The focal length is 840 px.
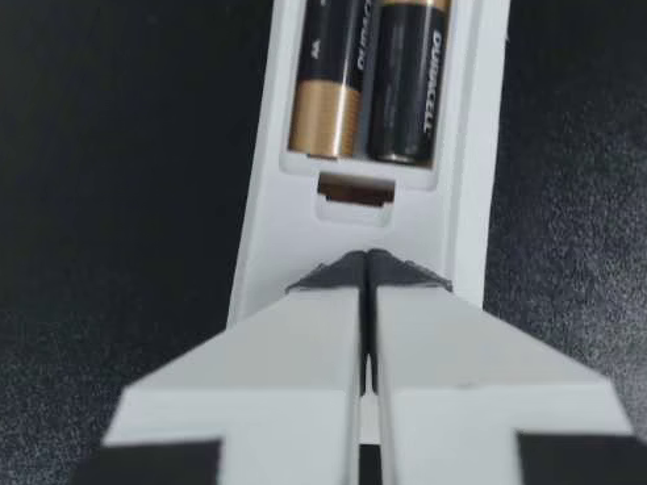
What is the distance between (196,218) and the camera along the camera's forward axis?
20.3 centimetres

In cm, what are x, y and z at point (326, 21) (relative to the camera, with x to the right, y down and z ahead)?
(0.1, -4.8, 18.1)

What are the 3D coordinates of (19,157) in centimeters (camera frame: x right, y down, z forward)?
(-7.2, -2.0, 20.5)

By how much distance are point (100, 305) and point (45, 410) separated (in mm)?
27

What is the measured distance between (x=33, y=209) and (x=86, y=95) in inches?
1.18

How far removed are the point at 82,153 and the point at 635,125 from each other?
0.135 metres

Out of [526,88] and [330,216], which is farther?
[526,88]

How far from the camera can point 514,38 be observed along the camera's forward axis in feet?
0.670

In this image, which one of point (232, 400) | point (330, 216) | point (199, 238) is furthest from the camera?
point (199, 238)

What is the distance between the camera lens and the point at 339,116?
0.179 m

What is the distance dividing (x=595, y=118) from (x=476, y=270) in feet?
0.162

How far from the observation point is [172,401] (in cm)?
6.7

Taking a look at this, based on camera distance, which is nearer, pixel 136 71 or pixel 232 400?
pixel 232 400

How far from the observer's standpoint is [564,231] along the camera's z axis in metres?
0.201

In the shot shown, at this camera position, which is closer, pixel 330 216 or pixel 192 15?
pixel 330 216

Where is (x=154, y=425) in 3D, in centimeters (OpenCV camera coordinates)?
(-1.3, 1.4, 6.5)

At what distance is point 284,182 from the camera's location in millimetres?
175

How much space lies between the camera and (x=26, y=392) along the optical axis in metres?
0.202

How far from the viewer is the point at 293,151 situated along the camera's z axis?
0.586 ft

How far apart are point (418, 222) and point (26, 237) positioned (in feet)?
0.309

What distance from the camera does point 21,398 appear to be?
0.661 feet

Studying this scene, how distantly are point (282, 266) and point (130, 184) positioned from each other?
0.169 ft

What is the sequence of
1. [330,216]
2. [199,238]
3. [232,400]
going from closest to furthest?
[232,400]
[330,216]
[199,238]
